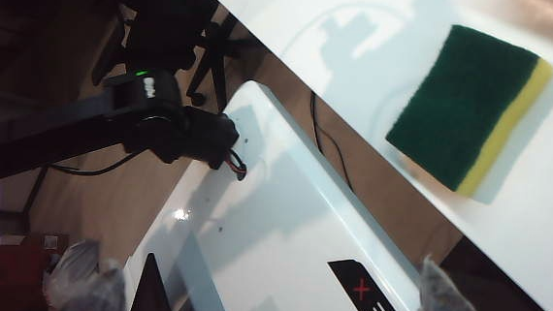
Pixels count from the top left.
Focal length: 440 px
Question: Is the sponge too wide relative to a 10 centimetres gripper opening? Answer yes or no.
Answer: No.

Question: Considering only horizontal position, should the sponge be moved right or left to be centred in the frame?
Answer: left

